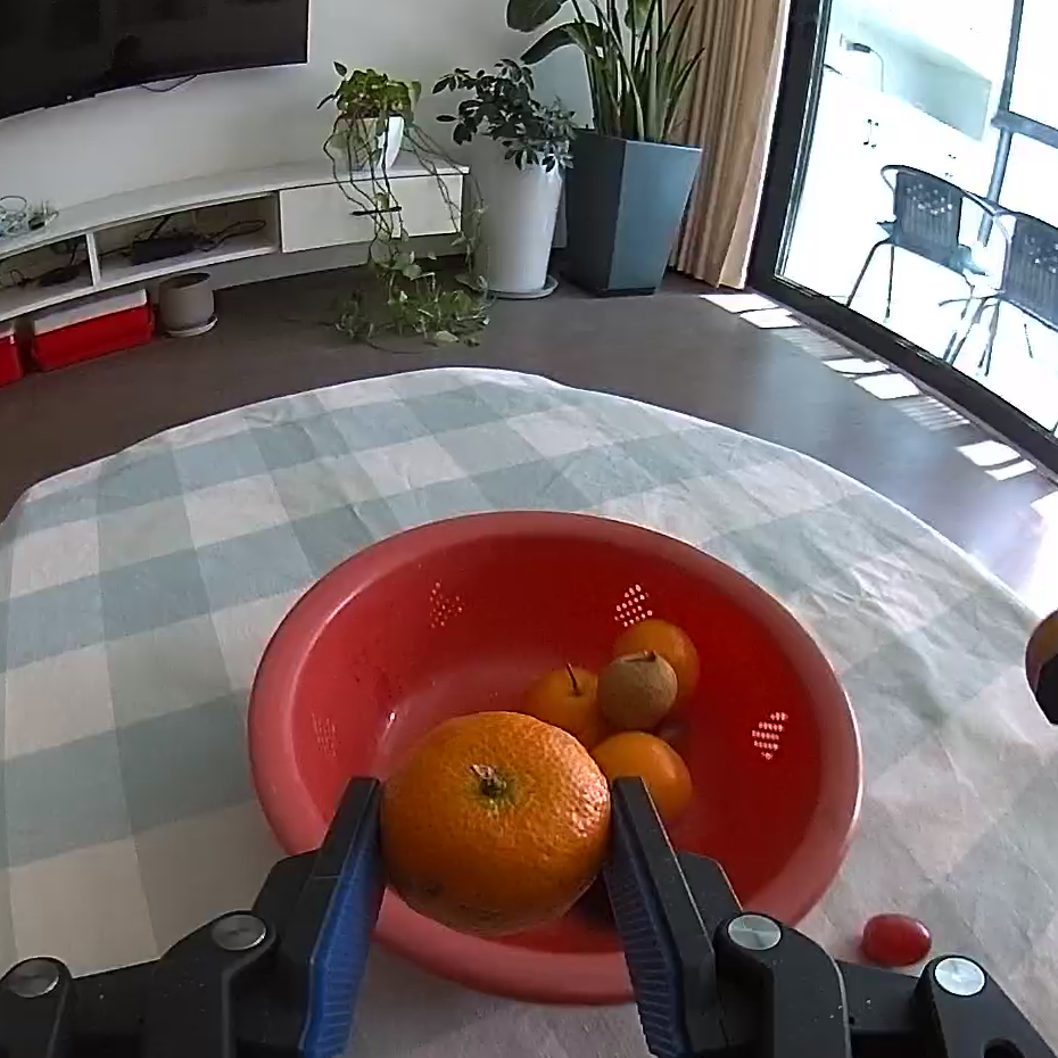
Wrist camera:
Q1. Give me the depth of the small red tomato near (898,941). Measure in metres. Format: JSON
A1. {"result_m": 0.197}

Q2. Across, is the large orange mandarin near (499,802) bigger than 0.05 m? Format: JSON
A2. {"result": false}

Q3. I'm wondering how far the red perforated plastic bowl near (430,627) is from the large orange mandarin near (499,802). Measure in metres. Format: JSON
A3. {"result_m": 0.183}

